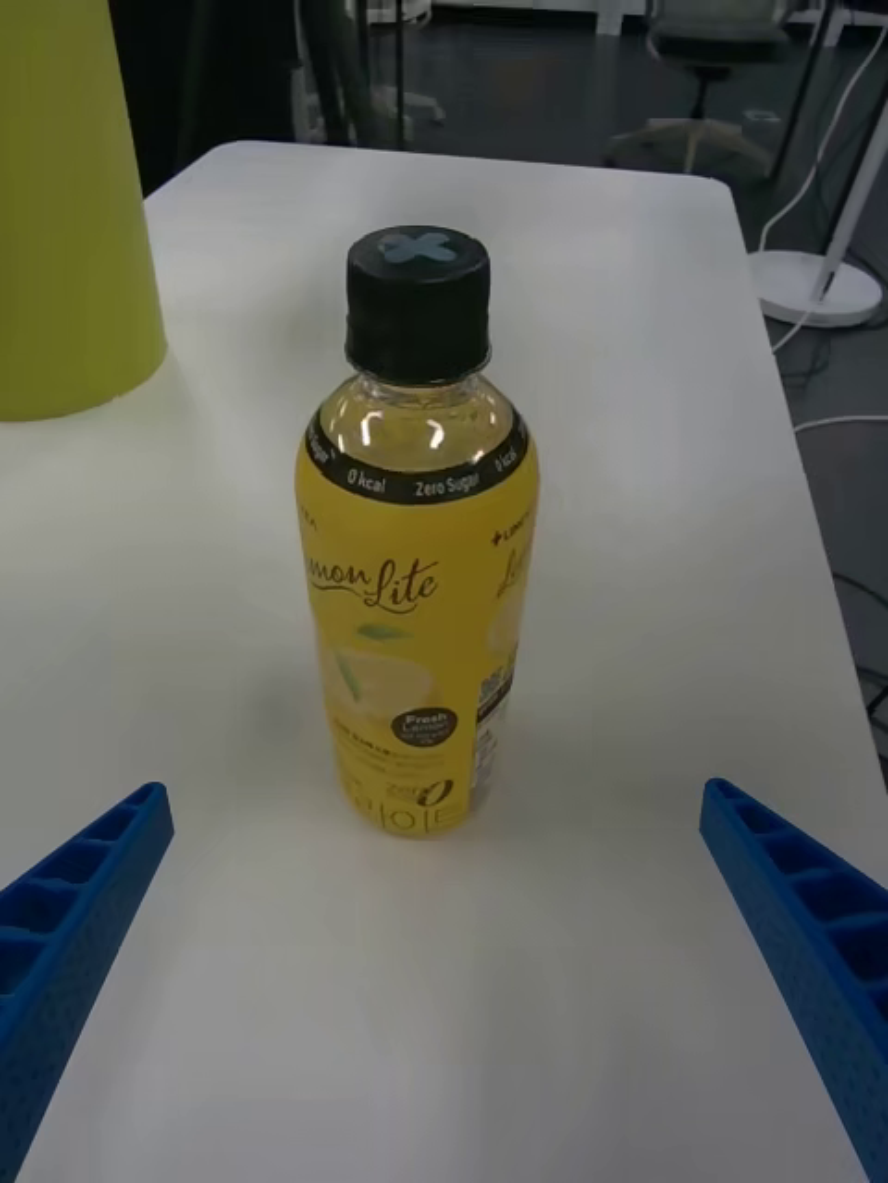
### What width must the gripper clear to close on the black cap in cm? Roughly is fine.
I'd estimate 3 cm.

### Guess how far the black cap is from the lens. I need it in cm. Roughly is fine.
Maybe 14 cm.

